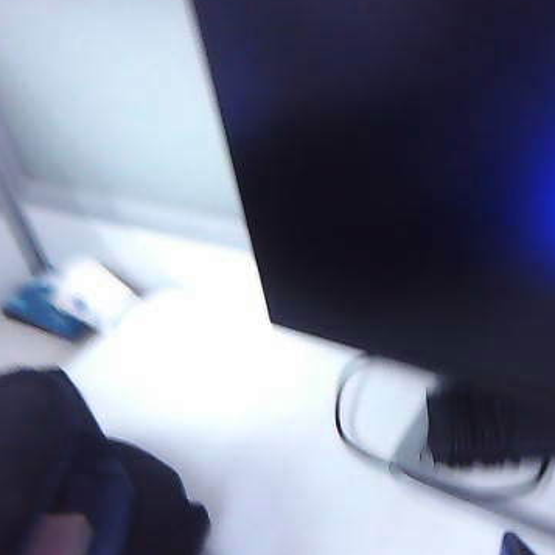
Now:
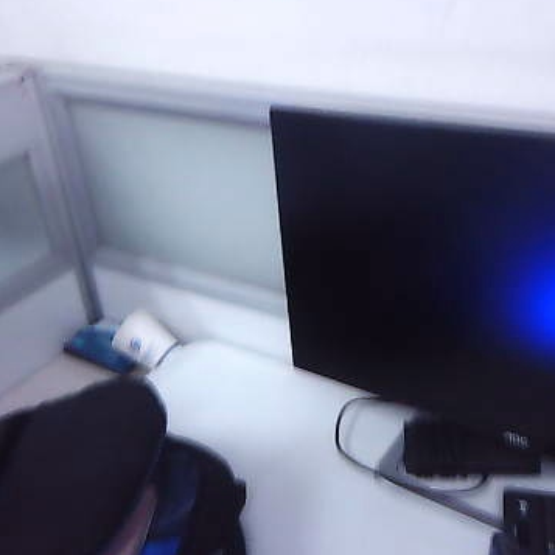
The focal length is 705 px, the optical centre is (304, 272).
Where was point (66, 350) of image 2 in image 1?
[4, 314]
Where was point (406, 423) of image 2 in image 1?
[429, 392]
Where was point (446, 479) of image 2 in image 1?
[491, 469]
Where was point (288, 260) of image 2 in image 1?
[240, 177]
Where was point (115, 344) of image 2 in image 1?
[57, 303]
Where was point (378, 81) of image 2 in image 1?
out of view
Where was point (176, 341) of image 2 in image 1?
[132, 292]
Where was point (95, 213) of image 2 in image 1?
[13, 136]
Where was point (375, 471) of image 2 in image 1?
[391, 464]
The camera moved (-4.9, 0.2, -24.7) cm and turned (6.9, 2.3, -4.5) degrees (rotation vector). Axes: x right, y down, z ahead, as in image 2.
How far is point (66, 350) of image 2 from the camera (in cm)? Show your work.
In image 1: (4, 314)
Lens distortion: small
Without the rotation = (4, 314) rotated by (-6.9, -2.3, 4.5) degrees = (-40, 376)
Shift in x = -40 - 66 = -106 px
Pixels from centre = -40 - 304 = -344 px
Depth = (focal length × move right - pixels from centre × move ahead) / shift = (705 × (-4.9) - (-344) × (-24.7)) / (-106) = (-3454.5 - 8496.8) / (-106) = -11951.3 / (-106) = 112.7 cm
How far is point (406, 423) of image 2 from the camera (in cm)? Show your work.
In image 1: (429, 392)
Lens distortion: small
Without the rotation = (429, 392) rotated by (-6.9, -2.3, 4.5) degrees = (390, 489)
Shift in y = 489 - 423 = 66 px
Pixels from centre = 489 - 272 = 217 px
Depth = (focal length × move down - pixels from centre × move ahead) / shift = (705 × 0.2 - 217 × (-24.7)) / 66 = (141 - (-5359.9)) / 66 = 5500.9 / 66 = 83.3 cm
